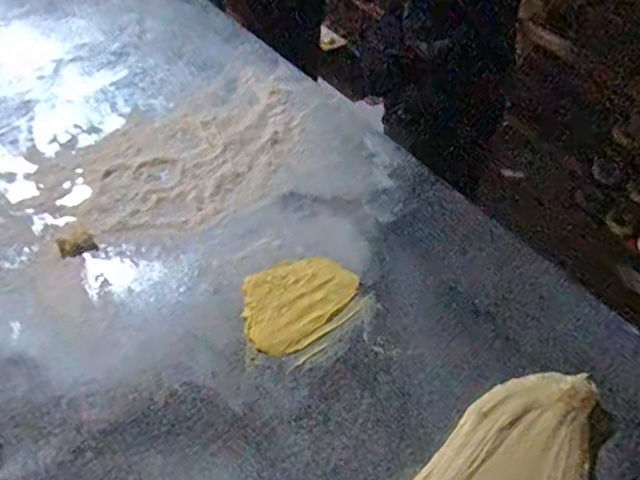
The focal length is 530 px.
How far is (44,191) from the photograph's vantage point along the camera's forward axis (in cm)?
67.6

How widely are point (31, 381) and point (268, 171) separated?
14.91 inches

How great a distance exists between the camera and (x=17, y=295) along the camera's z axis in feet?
1.919

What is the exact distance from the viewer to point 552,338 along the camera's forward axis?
613 mm

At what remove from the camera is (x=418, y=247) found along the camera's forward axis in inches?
26.54

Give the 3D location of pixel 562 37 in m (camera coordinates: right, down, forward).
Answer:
(0.373, -0.312, 0.813)

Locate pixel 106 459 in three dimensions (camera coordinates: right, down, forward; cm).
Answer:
(-19.7, 20.3, 48.7)

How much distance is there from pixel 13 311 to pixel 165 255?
6.62 inches

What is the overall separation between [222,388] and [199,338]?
2.38 inches

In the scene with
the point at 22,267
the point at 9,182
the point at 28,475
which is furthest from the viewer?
the point at 9,182

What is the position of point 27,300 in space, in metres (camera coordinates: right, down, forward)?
(-0.321, 0.066, 0.580)

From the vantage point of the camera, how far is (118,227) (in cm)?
65.0

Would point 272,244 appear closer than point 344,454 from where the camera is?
No

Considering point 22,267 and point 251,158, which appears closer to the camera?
point 22,267

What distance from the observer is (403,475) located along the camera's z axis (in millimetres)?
508

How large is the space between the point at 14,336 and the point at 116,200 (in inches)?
8.03

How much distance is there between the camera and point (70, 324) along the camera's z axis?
563mm

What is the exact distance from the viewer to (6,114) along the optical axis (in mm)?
764

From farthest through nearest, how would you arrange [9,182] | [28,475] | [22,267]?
[9,182] > [22,267] > [28,475]

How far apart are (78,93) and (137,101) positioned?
9.5cm

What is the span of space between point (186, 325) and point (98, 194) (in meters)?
0.231

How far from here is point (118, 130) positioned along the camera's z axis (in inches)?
30.05

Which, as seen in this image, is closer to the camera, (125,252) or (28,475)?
(28,475)
